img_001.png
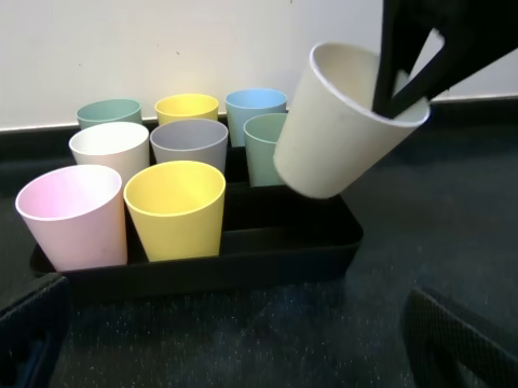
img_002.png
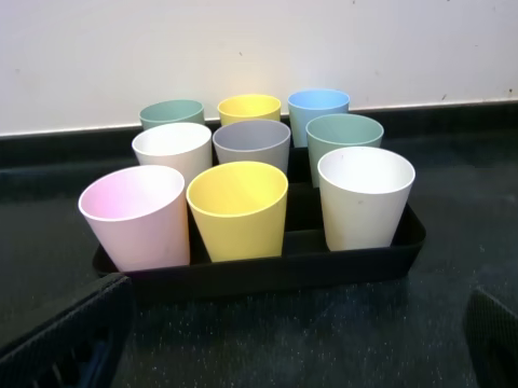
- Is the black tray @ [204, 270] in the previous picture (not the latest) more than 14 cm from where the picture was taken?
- Yes
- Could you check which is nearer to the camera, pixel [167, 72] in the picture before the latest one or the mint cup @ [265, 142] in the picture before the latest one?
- In the comparison between pixel [167, 72] in the picture before the latest one and the mint cup @ [265, 142] in the picture before the latest one, the closer to the camera is the mint cup @ [265, 142] in the picture before the latest one.
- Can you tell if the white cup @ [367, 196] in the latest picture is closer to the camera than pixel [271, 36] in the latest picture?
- Yes
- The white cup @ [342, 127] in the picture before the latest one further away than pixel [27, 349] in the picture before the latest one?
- Yes
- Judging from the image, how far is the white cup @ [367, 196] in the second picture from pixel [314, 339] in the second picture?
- Taking depth into account, the white cup @ [367, 196] in the second picture and pixel [314, 339] in the second picture are 10.8 cm apart.
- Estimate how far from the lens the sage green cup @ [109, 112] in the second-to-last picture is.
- The distance from the camera to the sage green cup @ [109, 112] in the second-to-last picture is 41.8 cm.
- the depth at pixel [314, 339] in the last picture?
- Pixel [314, 339] in the last picture appears at a camera distance of 24.7 cm.
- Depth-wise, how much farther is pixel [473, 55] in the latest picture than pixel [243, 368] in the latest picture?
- Taking pixel [243, 368] in the latest picture as the reference, pixel [473, 55] in the latest picture is farther away by 21.5 cm.
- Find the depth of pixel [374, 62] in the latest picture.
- Measured from the camera, pixel [374, 62] in the latest picture is 44.5 cm away.
